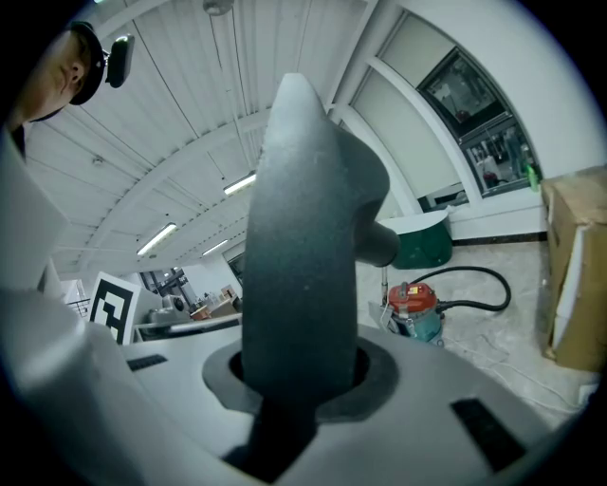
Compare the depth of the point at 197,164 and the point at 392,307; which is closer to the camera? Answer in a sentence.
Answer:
Checking the point at 197,164 against the point at 392,307, the one with less depth is the point at 392,307.
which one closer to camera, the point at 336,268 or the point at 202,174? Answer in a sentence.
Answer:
The nearer to the camera, of the point at 336,268 and the point at 202,174, is the point at 336,268.
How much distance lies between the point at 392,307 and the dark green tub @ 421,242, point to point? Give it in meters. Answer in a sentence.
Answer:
The vector from the point at 392,307 to the dark green tub @ 421,242 has a length of 1.00 metres.
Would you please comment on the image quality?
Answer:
Slightly soft, with fisheye distortion and dark corners.
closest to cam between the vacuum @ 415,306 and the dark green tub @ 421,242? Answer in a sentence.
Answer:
Depth-wise, of the vacuum @ 415,306 and the dark green tub @ 421,242, the nearer is the vacuum.
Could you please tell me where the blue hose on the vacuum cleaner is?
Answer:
The vacuum's hose is black, not blue.
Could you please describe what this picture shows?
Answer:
A fisheye view of a room with a large dark grey gripper part in the centre, a red-topped vacuum and a cardboard box on the right, a black-and-white marker on the left, and part of a person's face at the upper left.
